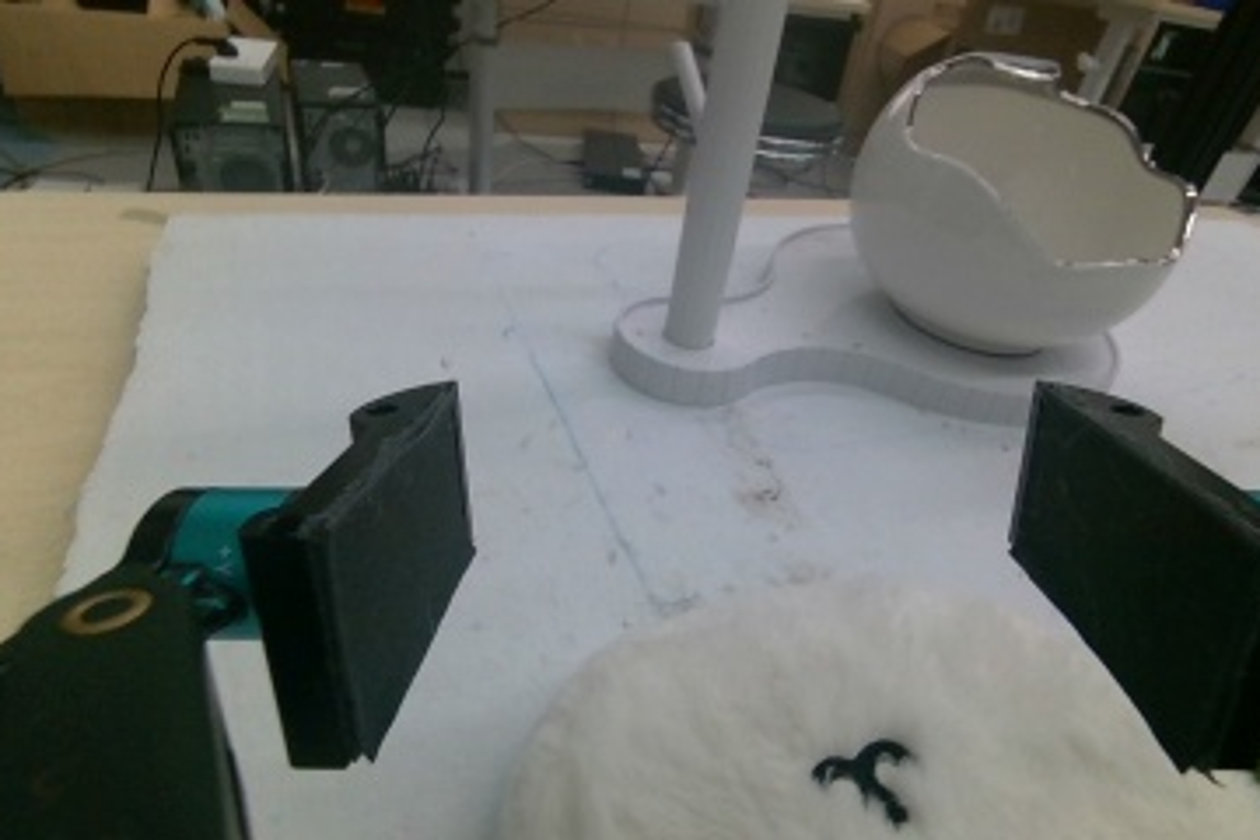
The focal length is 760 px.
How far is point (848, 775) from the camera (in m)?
0.168
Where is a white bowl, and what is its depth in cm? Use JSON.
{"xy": [1037, 183], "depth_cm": 35.7}
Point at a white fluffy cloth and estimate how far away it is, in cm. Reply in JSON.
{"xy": [764, 684], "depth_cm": 18.5}
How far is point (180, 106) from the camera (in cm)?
122.9
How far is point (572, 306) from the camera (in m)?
0.325
